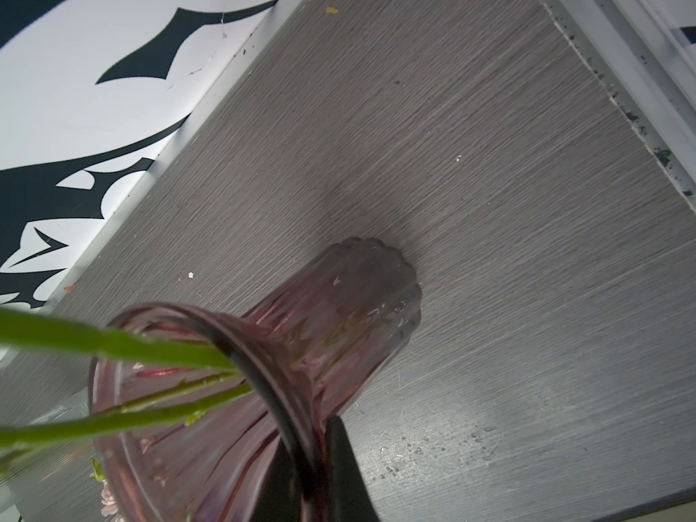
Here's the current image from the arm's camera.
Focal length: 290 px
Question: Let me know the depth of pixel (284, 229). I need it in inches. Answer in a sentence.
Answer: The depth of pixel (284, 229) is 11.8 in.

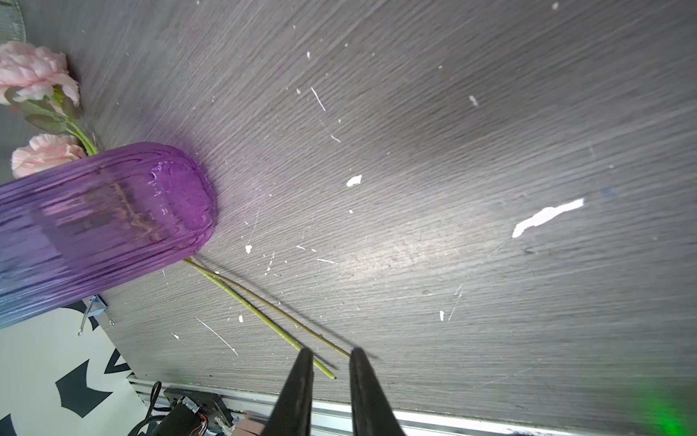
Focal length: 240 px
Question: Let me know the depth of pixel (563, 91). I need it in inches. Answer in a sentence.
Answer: The depth of pixel (563, 91) is 4.5 in.

